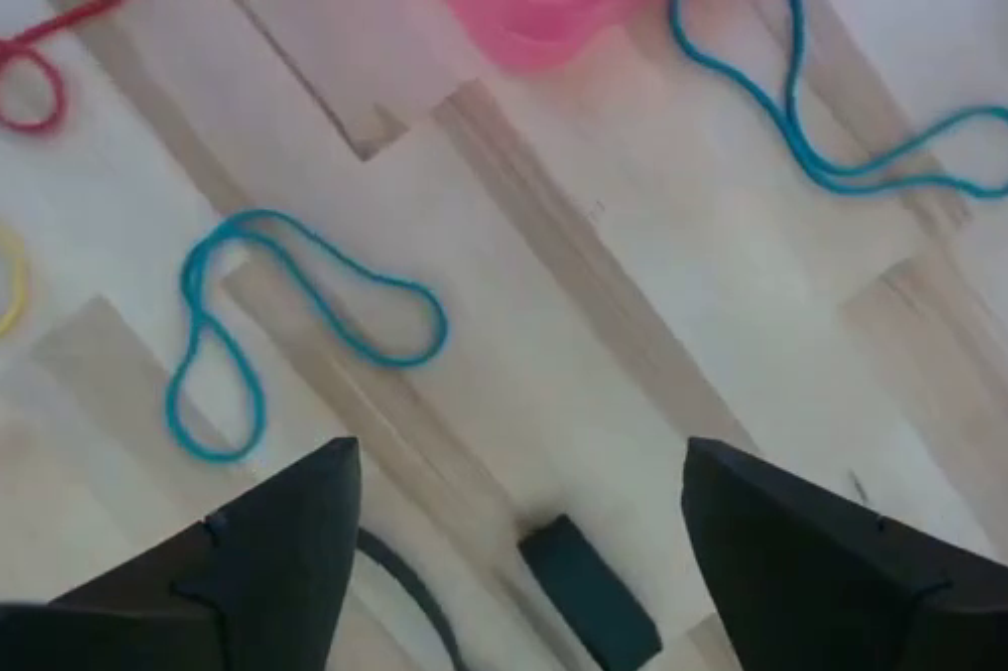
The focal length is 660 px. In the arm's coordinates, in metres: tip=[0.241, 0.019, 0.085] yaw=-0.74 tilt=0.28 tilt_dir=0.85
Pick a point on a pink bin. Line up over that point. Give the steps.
Pink bin: at (527, 31)
Spot straight below the gripper: (507, 394)
Gap right in the image ≈ 0.005 m
Gap up in the image ≈ 0.113 m
Image right, in the arm's axes = (cos(yaw), sin(yaw)) = (cos(-0.74), sin(-0.74)) = (0.738, -0.674)
Image up, in the arm's axes = (-sin(yaw), cos(yaw)) = (0.674, 0.738)
Move = gap right × image right + gap up × image up = 0.005 × (0.738, -0.674) + 0.113 × (0.674, 0.738) = (0.080, 0.080) m
Target = tip + move = (0.241, 0.019) + (0.080, 0.080) = (0.321, 0.099) m
Distance to move = √(0.080² + 0.080²) = 0.113 m
Already lined up (within 0.02 m)? 0.113 ≥ 0.02, so no
